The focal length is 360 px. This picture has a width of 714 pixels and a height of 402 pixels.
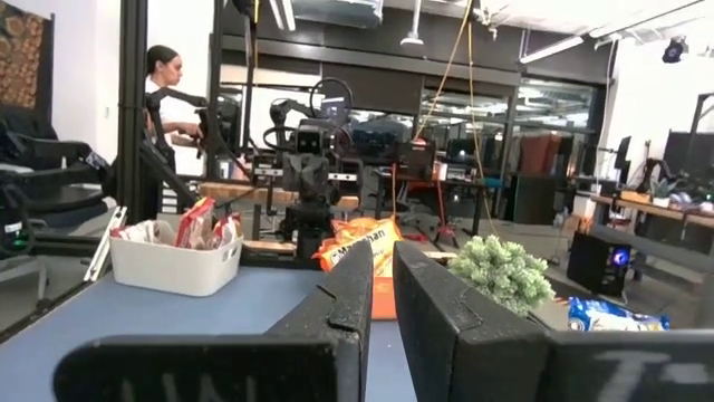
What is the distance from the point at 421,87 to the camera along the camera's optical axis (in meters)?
4.643

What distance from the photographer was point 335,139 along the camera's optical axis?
64.8 centimetres

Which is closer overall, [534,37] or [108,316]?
[108,316]

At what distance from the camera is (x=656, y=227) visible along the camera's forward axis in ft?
10.449

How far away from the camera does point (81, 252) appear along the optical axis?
714mm

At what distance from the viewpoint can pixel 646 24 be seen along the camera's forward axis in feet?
14.152

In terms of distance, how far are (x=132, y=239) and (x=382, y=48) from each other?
4.418 m

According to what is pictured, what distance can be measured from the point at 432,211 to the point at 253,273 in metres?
4.398

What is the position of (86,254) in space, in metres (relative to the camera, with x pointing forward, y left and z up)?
(0.715, 0.533, -0.112)

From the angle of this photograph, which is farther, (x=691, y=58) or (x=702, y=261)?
(x=691, y=58)

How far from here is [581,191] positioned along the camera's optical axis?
5.105 meters

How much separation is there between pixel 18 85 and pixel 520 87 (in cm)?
511.5

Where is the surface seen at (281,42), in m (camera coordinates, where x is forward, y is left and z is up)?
(4.466, 0.900, 1.907)

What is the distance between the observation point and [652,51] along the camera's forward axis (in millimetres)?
4409

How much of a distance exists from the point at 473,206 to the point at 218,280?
4.733 m

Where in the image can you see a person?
(165,101)

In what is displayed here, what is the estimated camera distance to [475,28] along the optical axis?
4639mm

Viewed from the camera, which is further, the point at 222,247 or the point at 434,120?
the point at 434,120
